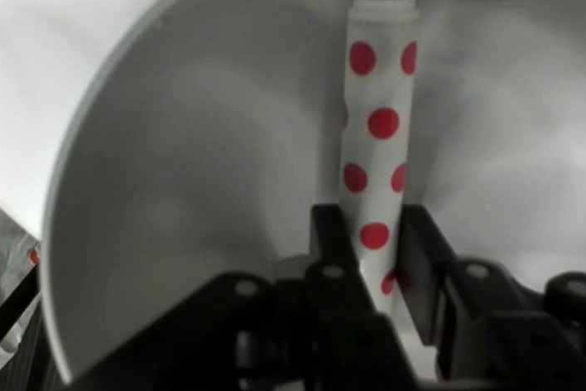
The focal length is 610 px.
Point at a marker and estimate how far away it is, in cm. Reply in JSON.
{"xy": [382, 94], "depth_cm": 14.5}
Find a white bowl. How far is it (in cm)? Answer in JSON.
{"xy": [186, 152], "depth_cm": 14.4}
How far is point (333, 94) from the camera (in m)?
0.164
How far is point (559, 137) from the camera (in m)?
0.173
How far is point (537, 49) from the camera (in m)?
0.161
